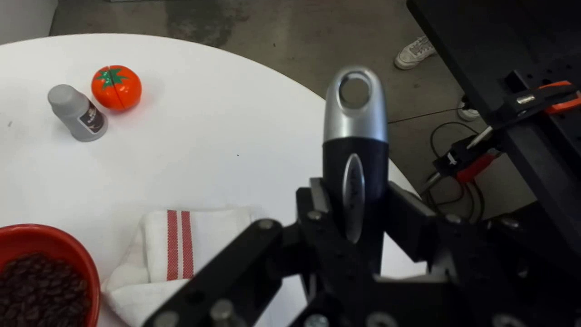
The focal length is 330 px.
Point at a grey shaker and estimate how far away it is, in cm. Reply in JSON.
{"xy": [76, 113], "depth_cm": 38.2}
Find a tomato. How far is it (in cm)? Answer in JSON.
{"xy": [117, 88], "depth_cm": 41.5}
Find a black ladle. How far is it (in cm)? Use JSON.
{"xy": [356, 149], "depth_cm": 14.8}
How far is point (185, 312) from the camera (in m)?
0.081
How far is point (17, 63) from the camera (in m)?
0.463
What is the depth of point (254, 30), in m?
1.715
